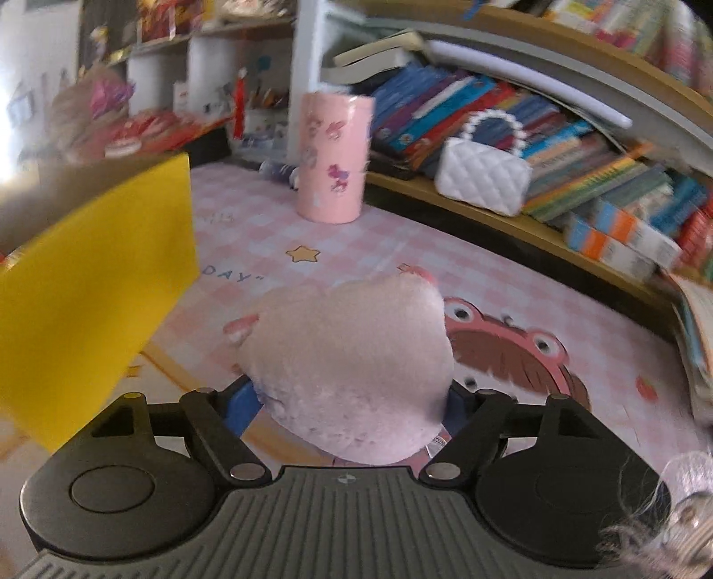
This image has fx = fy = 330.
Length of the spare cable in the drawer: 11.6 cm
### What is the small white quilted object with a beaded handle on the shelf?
A miniature handbag

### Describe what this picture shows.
A black gripper holds a soft, pale pink object above a table with a pink checked cartoon cover, with a yellow box to the left and a shelf of books behind.

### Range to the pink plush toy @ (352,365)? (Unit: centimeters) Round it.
11 centimeters

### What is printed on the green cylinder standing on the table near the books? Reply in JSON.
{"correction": "The cylinder is pink, not green", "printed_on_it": "small cartoon figures"}

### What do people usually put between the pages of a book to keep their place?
A bookmark

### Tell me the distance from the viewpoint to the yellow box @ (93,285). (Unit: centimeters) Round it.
16 centimeters

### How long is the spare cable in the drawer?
The spare cable in the drawer is 11.6 cm long.

